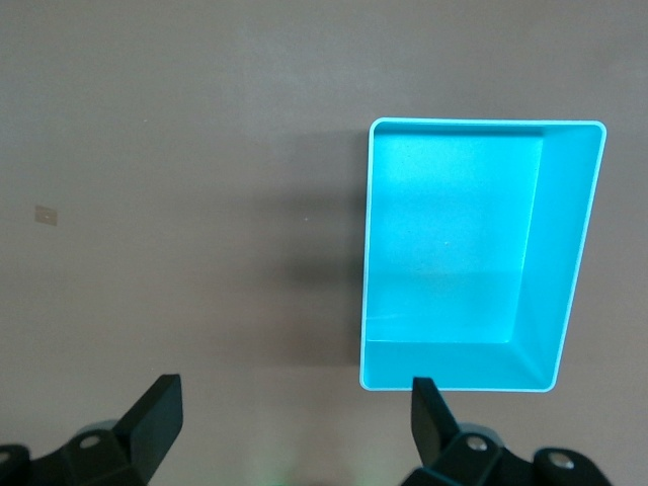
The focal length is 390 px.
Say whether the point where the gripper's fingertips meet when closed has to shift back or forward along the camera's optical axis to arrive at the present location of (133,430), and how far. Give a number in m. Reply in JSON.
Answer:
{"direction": "back", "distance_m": 0.050}

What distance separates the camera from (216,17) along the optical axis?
0.458 meters

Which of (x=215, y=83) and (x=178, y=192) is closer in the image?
(x=215, y=83)

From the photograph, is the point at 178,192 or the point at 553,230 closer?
the point at 553,230

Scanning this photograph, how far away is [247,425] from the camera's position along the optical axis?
61.9 cm

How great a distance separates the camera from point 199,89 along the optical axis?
1.576 feet

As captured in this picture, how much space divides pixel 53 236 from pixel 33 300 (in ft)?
0.348

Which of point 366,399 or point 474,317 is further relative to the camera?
point 366,399

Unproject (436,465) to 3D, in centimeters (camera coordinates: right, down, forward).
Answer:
(2.7, 5.5, 9.6)

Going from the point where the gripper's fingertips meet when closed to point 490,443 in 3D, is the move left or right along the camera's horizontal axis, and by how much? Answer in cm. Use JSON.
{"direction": "right", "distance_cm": 5.5}

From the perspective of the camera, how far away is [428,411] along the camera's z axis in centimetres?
12.3

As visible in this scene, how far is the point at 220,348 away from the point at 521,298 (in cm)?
44.0

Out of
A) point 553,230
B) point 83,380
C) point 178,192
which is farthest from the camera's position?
point 83,380

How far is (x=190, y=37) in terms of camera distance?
0.464 m

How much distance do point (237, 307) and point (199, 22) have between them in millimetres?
368

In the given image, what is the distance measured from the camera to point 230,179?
1.676 ft

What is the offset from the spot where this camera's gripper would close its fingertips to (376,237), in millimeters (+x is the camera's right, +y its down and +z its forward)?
(78, -69, 366)

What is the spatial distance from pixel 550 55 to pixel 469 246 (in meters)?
0.251

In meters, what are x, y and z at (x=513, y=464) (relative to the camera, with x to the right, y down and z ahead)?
(0.050, 0.059, 0.103)

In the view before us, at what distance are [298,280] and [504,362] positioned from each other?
304mm

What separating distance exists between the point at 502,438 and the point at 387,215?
0.418 m

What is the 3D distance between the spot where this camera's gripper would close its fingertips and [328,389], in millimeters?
465

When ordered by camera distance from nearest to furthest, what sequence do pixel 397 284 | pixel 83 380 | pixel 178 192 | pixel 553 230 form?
pixel 553 230 < pixel 178 192 < pixel 397 284 < pixel 83 380

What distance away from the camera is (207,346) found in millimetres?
580

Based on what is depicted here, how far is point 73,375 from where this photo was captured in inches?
23.43

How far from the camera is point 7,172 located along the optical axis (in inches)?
20.07

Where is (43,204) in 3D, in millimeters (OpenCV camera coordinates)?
(-381, -55, 521)
